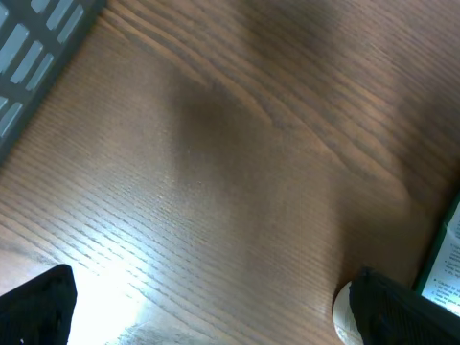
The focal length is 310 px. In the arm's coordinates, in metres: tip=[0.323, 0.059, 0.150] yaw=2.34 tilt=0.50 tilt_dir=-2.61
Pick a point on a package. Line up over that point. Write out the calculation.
Package: at (456, 279)
Spot straight below the gripper: (184, 218)
Gap right in the picture ≈ 0.232 m
Gap up in the picture ≈ -0.051 m
Picture right, in the arm's axes = (cos(yaw), sin(yaw)) = (cos(2.34), sin(2.34)) = (-0.696, 0.718)
Picture up, in the arm's axes = (-sin(yaw), cos(yaw)) = (-0.718, -0.696)
Move = gap right × picture right + gap up × picture up = 0.232 × (-0.696, 0.718) + (-0.051) × (-0.718, -0.696) = (-0.125, 0.202) m
New position = tip + move = (0.323, 0.059) + (-0.125, 0.202) = (0.198, 0.261) m
Length of the move = √((-0.125)² + 0.202²) = 0.238 m
Already lined up (within 0.02 m)? 0.238 ≥ 0.02, so no
